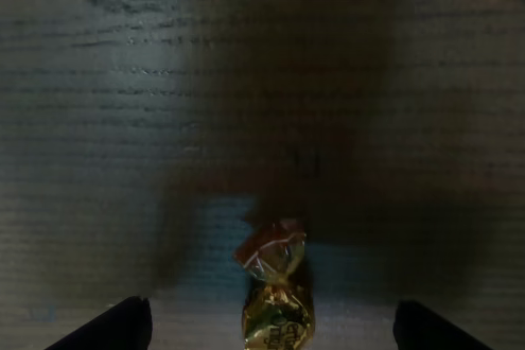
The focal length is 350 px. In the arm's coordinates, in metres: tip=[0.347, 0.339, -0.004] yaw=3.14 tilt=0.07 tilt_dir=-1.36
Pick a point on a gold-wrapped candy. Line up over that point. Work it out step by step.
Gold-wrapped candy: pixel (277, 308)
Spot straight below the gripper: (278, 300)
Offset right in the image: about 0.000 m
Offset up in the image: about 0.006 m (as if seen from straight overhead; perspective puts the point's pixel below the landing spot)
Image right, in the arm's axes = (cos(yaw), sin(yaw)) = (cos(3.14), sin(3.14)) = (-1.000, 0.002)
Image up, in the arm's axes = (-sin(yaw), cos(yaw)) = (-0.002, -1.000)
Move = offset right * image right + offset up * image up = 0.000 * (-1.000, 0.002) + 0.006 * (-0.002, -1.000) = (0.000, -0.006) m
Target = tip + move = (0.347, 0.339) + (0.000, -0.006) = (0.347, 0.333) m
Length of the move = sqrt(0.000^2 + (-0.006)^2) = 0.006 m
Lined up before moving (within 0.02 m)? 0.006 < 0.02, so yes
